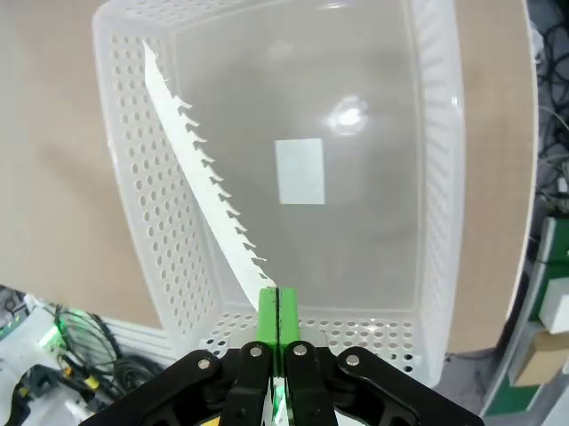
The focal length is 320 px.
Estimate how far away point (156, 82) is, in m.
0.212
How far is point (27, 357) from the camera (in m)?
0.614
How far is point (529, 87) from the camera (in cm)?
16.8
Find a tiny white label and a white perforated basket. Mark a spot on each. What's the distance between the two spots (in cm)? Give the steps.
Tiny white label: at (299, 155), depth ~ 23.5 cm
White perforated basket: at (265, 70), depth ~ 21.8 cm
Gap in the image plane ~ 6.6 cm
Depth gap = 23.5 - 21.8 = 1.7 cm
Distance = sqrt(gap in the image plane**2 + depth gap**2) = sqrt(6.6**2 + 1.7**2) = 6.8 cm
